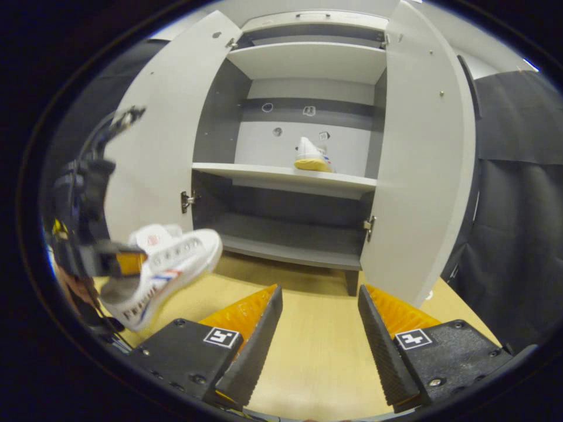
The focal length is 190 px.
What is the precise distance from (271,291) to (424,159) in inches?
8.63

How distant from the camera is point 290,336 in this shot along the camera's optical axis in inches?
12.09

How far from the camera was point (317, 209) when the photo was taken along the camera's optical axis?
67.8 cm

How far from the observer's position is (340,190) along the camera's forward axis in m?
0.60

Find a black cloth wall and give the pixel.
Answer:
[530, 222]

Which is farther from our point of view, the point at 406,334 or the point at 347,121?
the point at 347,121

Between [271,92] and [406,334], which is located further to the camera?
[271,92]

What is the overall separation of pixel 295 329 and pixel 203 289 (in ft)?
0.84

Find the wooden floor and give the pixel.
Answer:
(319, 351)

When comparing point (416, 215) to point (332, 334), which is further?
point (332, 334)

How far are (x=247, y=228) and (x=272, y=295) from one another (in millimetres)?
483

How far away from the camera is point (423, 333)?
5.0cm

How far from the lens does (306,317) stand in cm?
36.4

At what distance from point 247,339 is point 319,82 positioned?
2.681 ft

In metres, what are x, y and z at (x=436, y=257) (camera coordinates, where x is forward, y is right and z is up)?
(0.119, 0.134, -0.047)

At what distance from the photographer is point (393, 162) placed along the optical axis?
0.26 m

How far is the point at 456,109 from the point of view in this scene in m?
0.09

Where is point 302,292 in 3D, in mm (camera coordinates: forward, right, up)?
(460, 48, -250)

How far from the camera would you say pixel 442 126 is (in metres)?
0.11
